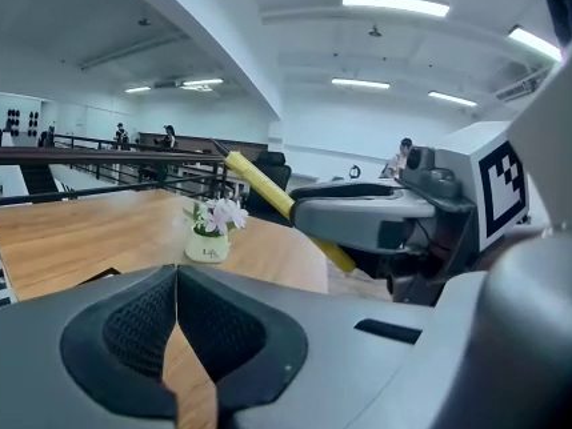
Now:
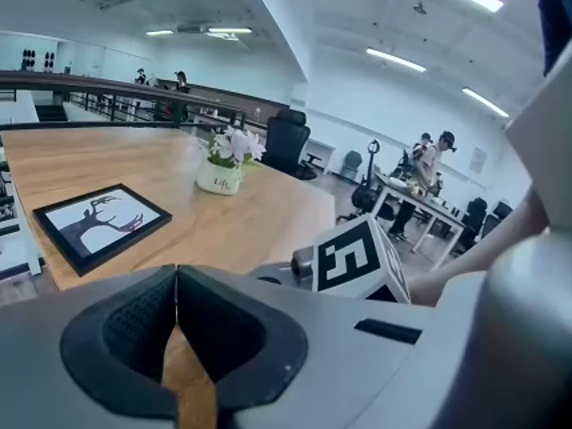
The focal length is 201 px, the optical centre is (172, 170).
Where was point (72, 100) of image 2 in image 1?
[58, 162]
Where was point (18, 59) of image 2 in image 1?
[2, 118]
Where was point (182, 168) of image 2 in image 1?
[170, 237]
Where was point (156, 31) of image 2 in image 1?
[135, 88]
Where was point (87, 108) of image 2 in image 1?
[72, 167]
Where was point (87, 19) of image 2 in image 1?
[68, 79]
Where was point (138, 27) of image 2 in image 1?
[117, 85]
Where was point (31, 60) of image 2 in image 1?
[15, 120]
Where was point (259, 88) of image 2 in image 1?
[236, 131]
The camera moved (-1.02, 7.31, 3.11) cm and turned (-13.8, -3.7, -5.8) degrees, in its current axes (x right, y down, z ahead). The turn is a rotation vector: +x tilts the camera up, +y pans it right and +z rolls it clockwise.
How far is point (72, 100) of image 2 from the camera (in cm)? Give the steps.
Same point in image 1: (58, 162)
Lens distortion: too large to triangulate
Estimated depth ≈ 526.9 cm
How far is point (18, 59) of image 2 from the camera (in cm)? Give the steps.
Same point in image 1: (2, 118)
Lens distortion: too large to triangulate
Estimated depth ≈ 453.8 cm
